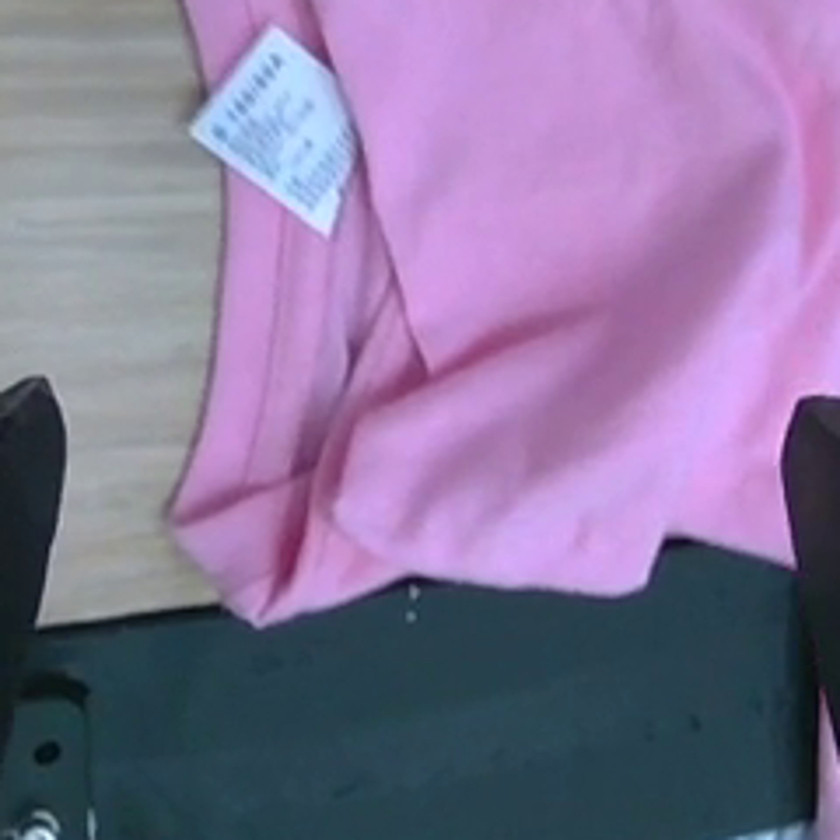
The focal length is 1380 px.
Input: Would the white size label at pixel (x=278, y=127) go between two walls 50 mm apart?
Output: yes
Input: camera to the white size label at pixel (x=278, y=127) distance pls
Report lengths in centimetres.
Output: Close to 30.6 cm.
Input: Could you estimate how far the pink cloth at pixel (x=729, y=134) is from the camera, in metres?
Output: 0.324 m, roughly.
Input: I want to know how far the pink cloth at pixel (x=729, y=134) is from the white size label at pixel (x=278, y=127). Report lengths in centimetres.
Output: I get 10.5 cm.
